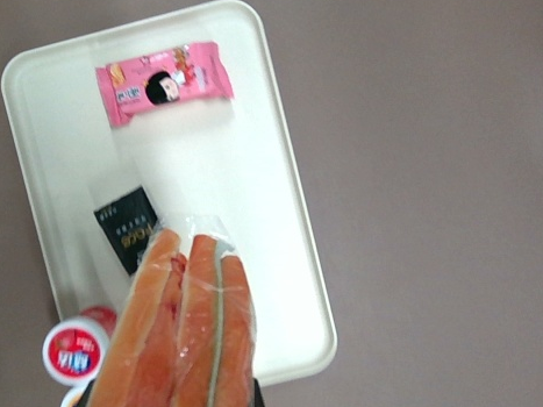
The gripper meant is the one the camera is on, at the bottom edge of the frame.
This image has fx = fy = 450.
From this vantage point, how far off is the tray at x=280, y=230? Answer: 45.2 centimetres
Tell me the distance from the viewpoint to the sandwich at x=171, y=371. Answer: 12.9 centimetres
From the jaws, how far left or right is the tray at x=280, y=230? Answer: Right by 8.4 centimetres
